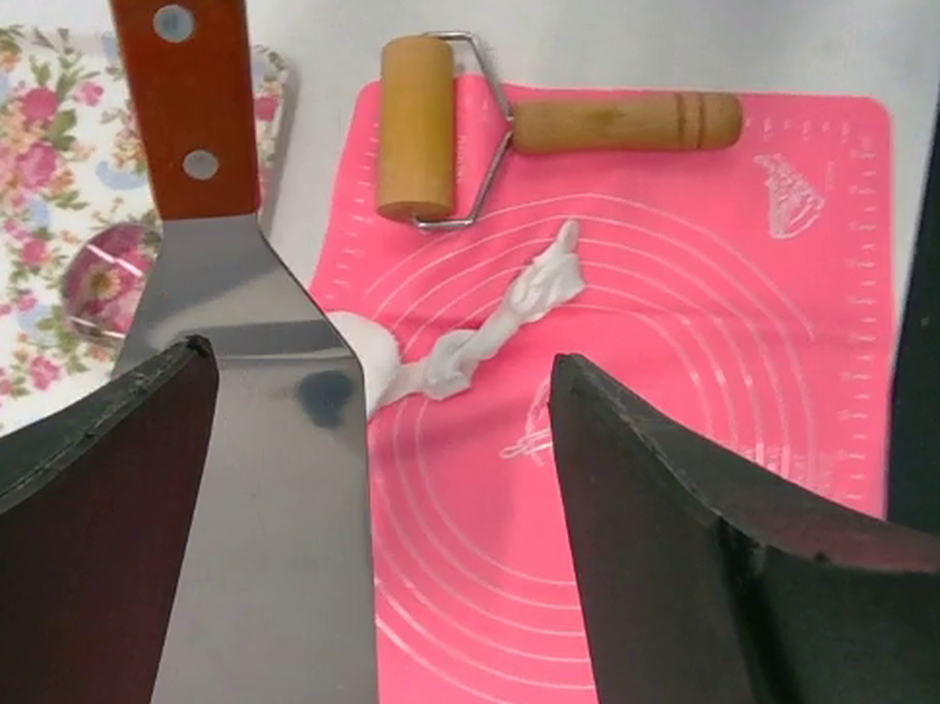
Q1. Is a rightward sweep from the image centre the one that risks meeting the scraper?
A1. no

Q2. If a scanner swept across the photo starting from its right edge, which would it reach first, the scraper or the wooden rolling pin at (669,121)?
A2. the wooden rolling pin

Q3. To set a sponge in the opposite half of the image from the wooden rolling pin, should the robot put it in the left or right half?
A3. left

